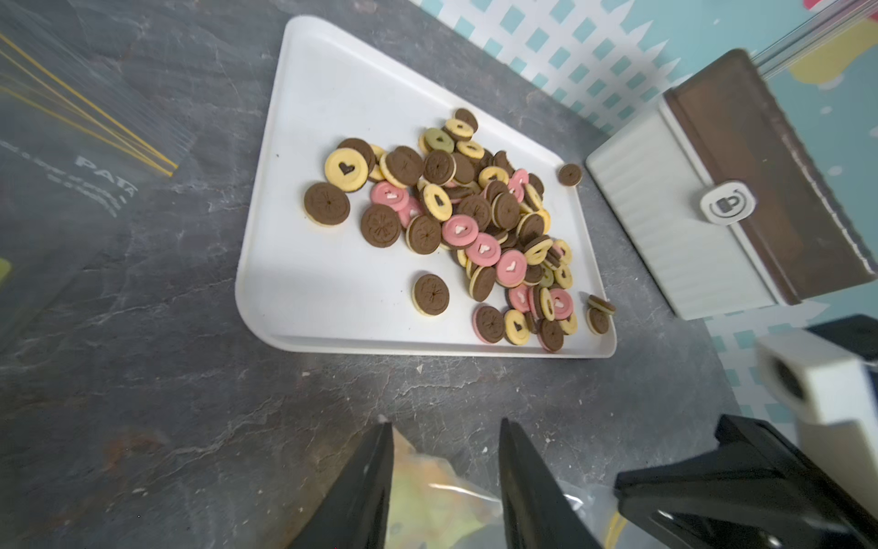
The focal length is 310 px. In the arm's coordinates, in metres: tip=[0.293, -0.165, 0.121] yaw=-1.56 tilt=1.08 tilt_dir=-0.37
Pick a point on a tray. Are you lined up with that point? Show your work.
Tray: at (321, 288)
Spot straight below the gripper: (332, 441)
Offset right in the picture ≈ -0.022 m
Offset up in the picture ≈ 0.081 m
Picture right, in the arm's axes = (cos(yaw), sin(yaw)) = (cos(-1.56), sin(-1.56)) = (0.011, -1.000)
Picture up, in the arm's axes = (-sin(yaw), cos(yaw)) = (1.000, 0.011)
Move = offset right · picture right + offset up · picture up = -0.022 · (0.011, -1.000) + 0.081 · (1.000, 0.011) = (0.081, 0.023) m
New position = tip + move = (0.293, -0.165) + (0.081, 0.023) = (0.374, -0.142) m
Length of the move = √(0.081² + 0.023²) = 0.084 m
Lined up (within 0.02 m)? 0.084 ≥ 0.02, so no
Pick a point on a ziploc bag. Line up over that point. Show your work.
Ziploc bag: at (89, 145)
Spot straight below the gripper: (332, 441)
Offset right in the picture ≈ -0.148 m
Offset up in the picture ≈ 0.125 m
Picture right, in the arm's axes = (cos(yaw), sin(yaw)) = (cos(-1.56), sin(-1.56)) = (0.011, -1.000)
Picture up, in the arm's axes = (-sin(yaw), cos(yaw)) = (1.000, 0.011)
Move = offset right · picture right + offset up · picture up = -0.148 · (0.011, -1.000) + 0.125 · (1.000, 0.011) = (0.123, 0.149) m
New position = tip + move = (0.293, -0.165) + (0.123, 0.149) = (0.416, -0.016) m
Length of the move = √(0.123² + 0.149²) = 0.193 m
Already lined up (within 0.02 m)? 0.193 ≥ 0.02, so no
